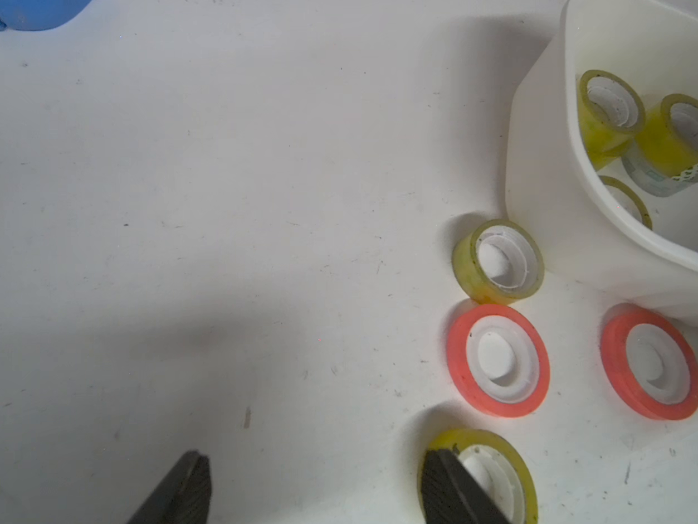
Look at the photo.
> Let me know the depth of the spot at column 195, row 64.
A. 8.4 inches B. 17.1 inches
A
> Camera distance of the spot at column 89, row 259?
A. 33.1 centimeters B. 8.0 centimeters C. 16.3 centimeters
C
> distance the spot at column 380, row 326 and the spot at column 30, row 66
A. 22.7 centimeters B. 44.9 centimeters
A
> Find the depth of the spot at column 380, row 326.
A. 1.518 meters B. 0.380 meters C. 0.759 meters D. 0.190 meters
D
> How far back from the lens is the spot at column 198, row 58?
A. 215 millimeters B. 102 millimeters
A
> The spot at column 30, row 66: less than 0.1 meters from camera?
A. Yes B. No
B
